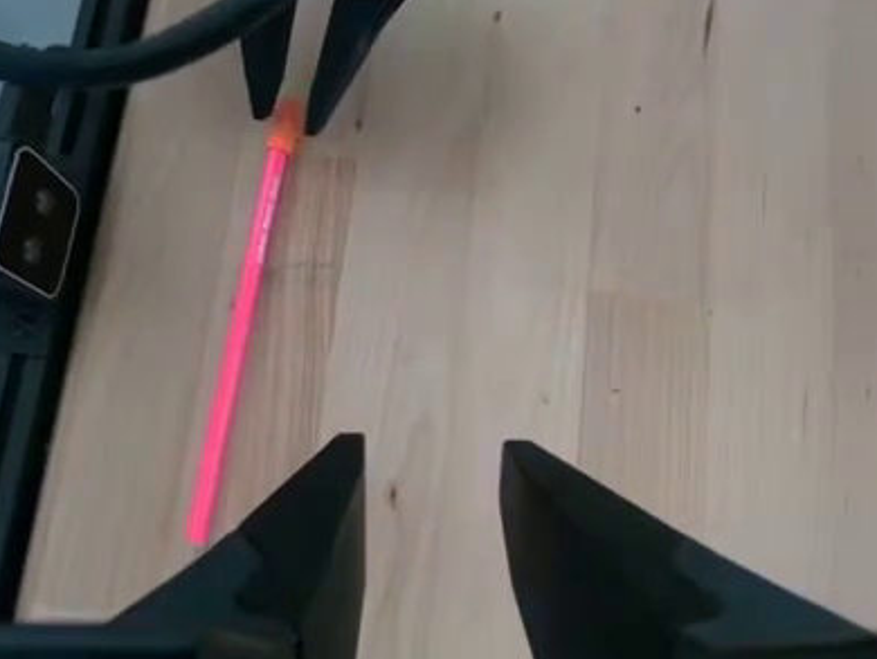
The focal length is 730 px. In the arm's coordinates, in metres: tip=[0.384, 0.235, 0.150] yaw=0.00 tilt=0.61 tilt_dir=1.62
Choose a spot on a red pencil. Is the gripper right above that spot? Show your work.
Red pencil: pixel (288, 120)
Spot straight below the gripper: (414, 502)
Error right in the picture: about -0.048 m
Error up in the picture: about 0.148 m
Picture right, in the arm's axes = (cos(yaw), sin(yaw)) = (cos(0.00), sin(0.00)) = (1.000, 0.000)
Picture up, in the arm's axes = (-sin(yaw), cos(yaw)) = (0.000, 1.000)
Move = error right * picture right + error up * picture up = -0.048 * (1.000, 0.000) + 0.148 * (0.000, 1.000) = (-0.048, 0.148) m
Goal = tip + move = (0.384, 0.235) + (-0.048, 0.148) = (0.336, 0.383) m
Length of the move = sqrt((-0.048)^2 + 0.148^2) = 0.156 m
Lined up (within 0.02 m)? 0.156 >= 0.02, so no
